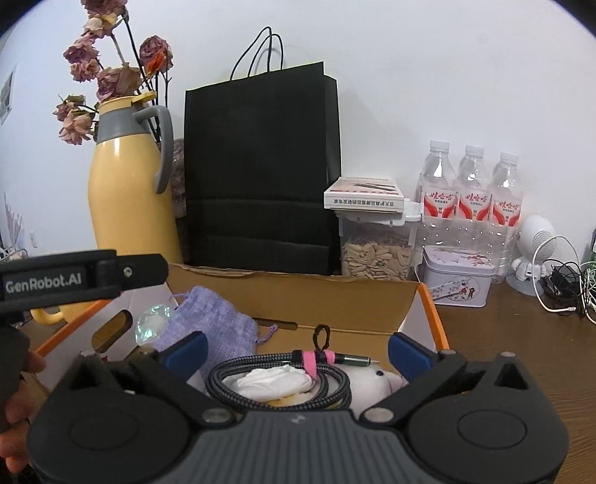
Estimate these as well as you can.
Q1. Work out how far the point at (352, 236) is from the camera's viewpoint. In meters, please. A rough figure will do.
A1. 0.37

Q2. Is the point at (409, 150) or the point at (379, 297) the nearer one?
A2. point at (379, 297)

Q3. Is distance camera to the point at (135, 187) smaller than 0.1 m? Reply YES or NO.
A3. NO.

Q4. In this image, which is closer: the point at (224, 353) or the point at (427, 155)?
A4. point at (224, 353)

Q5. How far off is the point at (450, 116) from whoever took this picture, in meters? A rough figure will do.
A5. 0.36

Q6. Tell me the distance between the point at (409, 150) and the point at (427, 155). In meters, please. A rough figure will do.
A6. 0.03

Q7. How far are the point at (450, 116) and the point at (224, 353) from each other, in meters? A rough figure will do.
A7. 0.48

